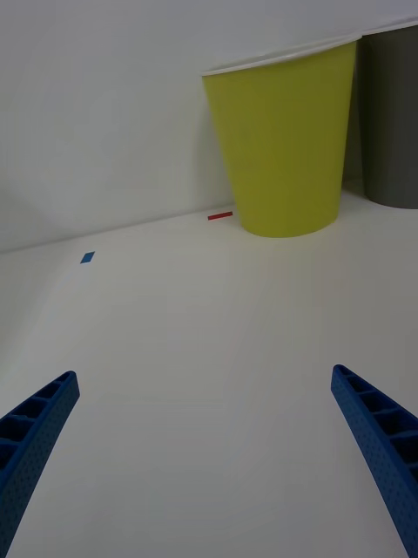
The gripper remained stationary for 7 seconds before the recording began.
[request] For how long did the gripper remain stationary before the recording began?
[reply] The gripper remained stationary for 7 seconds.
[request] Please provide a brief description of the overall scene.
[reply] The image shows a white surface in front of a plain, pale wall, with two tapered containers standing towards the upper right. A small blue piece and a small red piece lie on the surface near the wall. Two blue gripper fingers extend into view from the lower edges.
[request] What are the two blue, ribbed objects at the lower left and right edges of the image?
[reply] Gripper fingers
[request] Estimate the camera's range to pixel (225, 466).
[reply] 24.3 cm, roughly.
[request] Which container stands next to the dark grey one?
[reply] A yellow-green container with a white rim stands next to the dark grey one.
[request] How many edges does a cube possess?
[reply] Twelve edges
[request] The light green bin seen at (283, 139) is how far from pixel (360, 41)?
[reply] They're about 17.9 cm apart.
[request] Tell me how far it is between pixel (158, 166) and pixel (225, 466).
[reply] Best guess: 51.6 cm.
